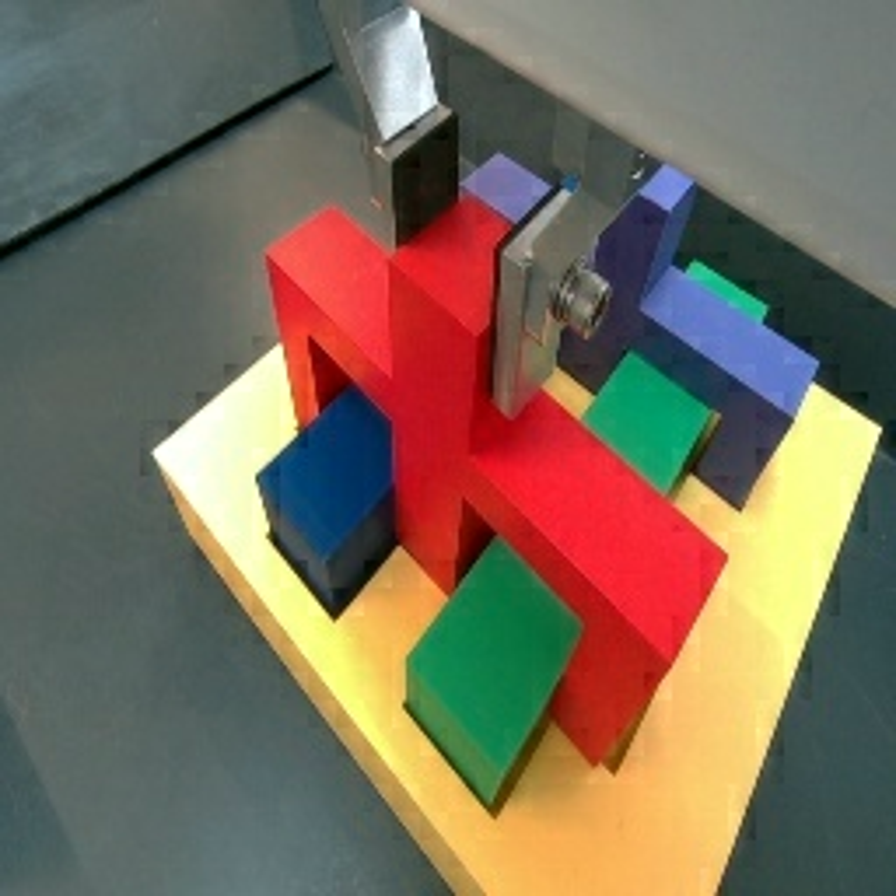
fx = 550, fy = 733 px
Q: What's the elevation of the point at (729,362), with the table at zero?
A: 10cm.
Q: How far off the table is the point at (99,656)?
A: 0cm.
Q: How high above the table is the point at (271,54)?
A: 2cm.
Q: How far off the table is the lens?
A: 24cm.
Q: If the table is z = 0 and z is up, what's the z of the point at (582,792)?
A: 5cm.
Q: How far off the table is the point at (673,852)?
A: 5cm.
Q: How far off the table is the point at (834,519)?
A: 5cm.
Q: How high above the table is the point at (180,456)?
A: 5cm.
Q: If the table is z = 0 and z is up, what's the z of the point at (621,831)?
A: 5cm.
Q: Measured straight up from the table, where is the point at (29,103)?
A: 4cm.
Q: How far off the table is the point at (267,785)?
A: 0cm.
